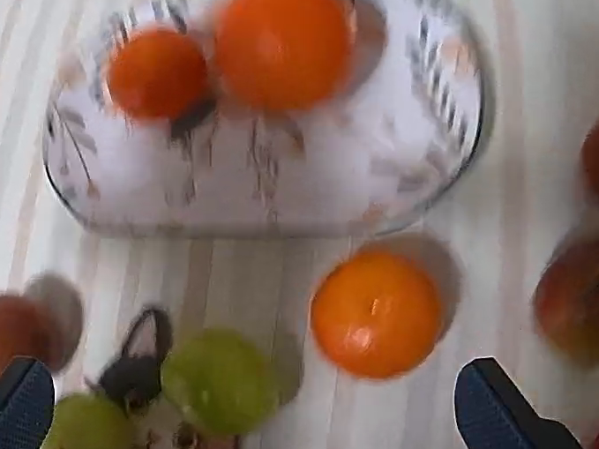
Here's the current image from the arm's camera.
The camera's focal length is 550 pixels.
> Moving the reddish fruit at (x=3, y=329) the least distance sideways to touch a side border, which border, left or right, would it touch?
left
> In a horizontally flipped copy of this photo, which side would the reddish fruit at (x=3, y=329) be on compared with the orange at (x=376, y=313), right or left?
right
